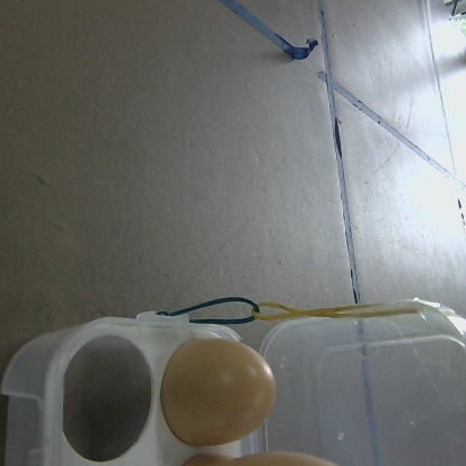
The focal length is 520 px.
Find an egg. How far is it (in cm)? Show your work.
Position in the image: (217, 384)
Edges: (160, 392), (274, 392)
Apparent size = 274 − 160 = 114 px
Real size ≈ 4.5 cm
Depth = focal length × real size / apparent size = 520 × 4.5 / 114 = 20.5 cm
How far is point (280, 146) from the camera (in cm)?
38.5
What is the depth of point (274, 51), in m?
0.408
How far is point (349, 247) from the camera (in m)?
0.446
